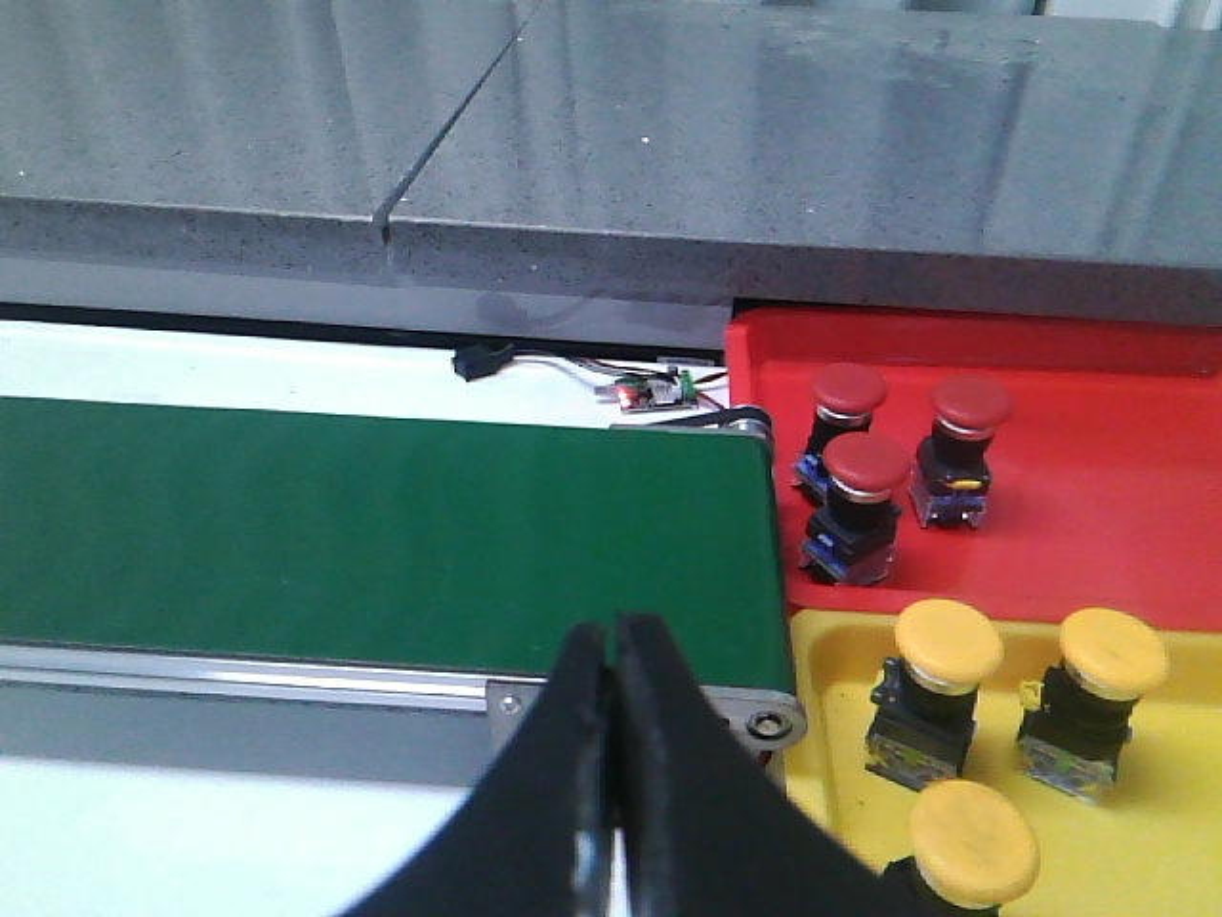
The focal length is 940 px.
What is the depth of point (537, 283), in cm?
59.6
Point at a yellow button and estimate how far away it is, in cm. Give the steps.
Position in the image: (974, 841)
Edges: (913, 844), (1037, 844)
Span in pixels = 1037 − 913 = 124 px
Real span ≈ 3.6 cm
Distance from the camera = focal length × real span / span in pixels = 940 × 3.6 / 124 = 27.3 cm
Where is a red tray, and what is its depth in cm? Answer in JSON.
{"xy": [1104, 459], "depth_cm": 53.4}
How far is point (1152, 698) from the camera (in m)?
0.410
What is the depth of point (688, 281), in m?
0.583
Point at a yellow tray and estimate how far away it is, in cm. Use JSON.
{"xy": [1142, 851], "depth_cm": 35.5}
